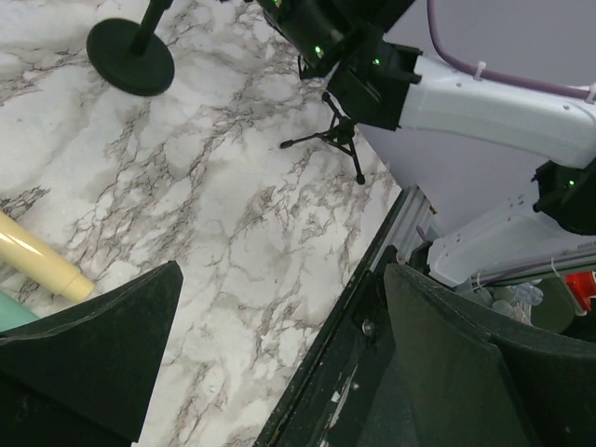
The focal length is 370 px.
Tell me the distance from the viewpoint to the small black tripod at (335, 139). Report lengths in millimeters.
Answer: 693mm.
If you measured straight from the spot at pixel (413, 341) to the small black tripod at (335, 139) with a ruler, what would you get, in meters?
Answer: 0.615m.
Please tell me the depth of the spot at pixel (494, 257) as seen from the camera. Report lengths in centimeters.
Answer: 51.5cm.
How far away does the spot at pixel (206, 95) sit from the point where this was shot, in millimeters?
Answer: 554mm.
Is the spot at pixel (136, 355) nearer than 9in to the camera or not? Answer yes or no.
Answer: Yes.
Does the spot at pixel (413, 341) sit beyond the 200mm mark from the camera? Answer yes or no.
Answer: No.
